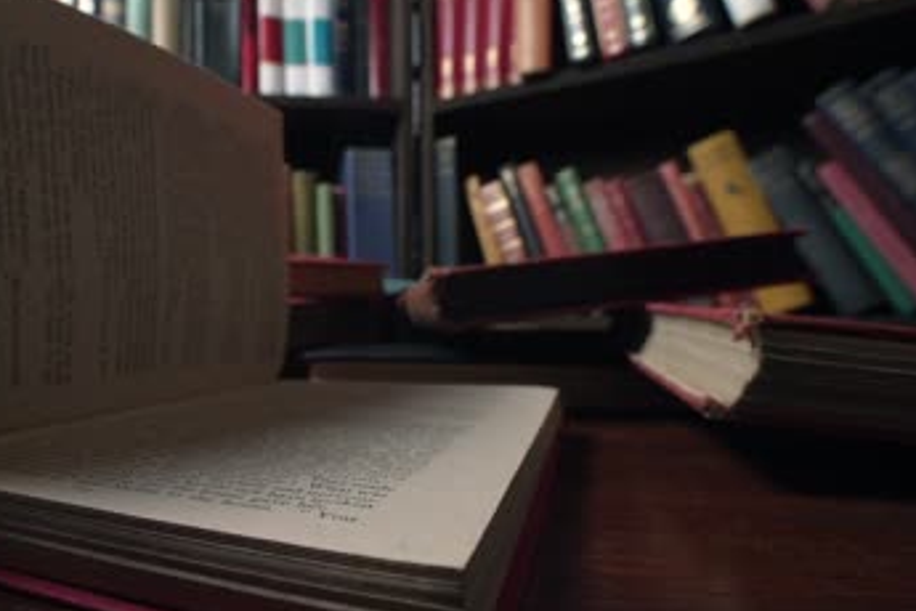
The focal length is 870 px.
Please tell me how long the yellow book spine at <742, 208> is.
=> 20.0 cm
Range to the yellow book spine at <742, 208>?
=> 90.7 cm
